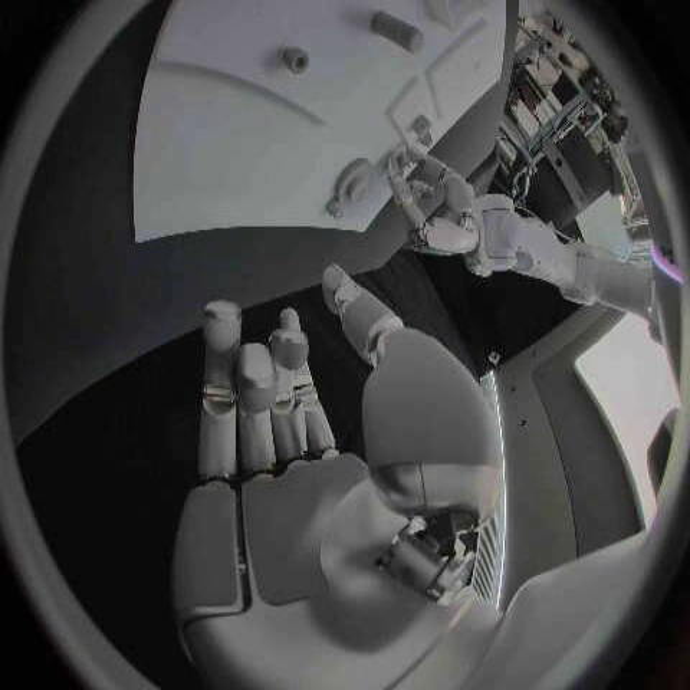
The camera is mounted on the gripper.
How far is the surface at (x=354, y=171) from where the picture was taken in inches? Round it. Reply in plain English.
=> The depth is 8 inches.
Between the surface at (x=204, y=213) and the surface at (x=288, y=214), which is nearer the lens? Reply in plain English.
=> Closer: the surface at (x=204, y=213)
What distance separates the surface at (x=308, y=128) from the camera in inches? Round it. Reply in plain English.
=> Its depth is about 5 inches.
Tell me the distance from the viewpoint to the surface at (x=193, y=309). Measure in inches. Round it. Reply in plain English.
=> About 8 inches.
